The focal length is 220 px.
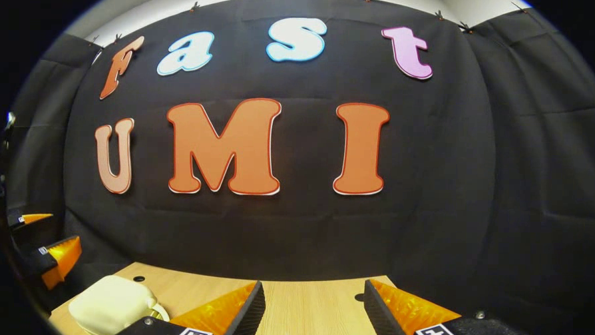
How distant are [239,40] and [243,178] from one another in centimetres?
50.8

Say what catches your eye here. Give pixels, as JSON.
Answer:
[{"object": "suitcase", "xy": [110, 304]}]

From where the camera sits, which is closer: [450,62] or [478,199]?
[478,199]

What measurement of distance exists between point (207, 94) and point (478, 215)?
3.114 feet

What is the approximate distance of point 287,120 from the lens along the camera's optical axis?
0.59 m

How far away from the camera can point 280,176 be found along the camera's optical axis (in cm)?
61.0

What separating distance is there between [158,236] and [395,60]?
1.08 m

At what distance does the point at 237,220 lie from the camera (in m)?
0.63

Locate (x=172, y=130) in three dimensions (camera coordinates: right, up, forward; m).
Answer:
(-0.394, 0.141, 0.587)

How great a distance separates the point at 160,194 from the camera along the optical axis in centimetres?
61.2

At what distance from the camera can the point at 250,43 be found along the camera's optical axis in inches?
22.24

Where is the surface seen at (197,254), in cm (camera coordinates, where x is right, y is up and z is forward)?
(-36.4, -34.1, 64.8)

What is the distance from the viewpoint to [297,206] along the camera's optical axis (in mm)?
624

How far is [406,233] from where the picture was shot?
0.64m

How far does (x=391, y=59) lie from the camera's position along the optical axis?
0.57 metres

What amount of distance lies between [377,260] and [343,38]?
2.831 feet

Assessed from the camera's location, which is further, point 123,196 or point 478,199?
point 123,196

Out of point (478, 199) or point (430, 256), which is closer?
point (478, 199)
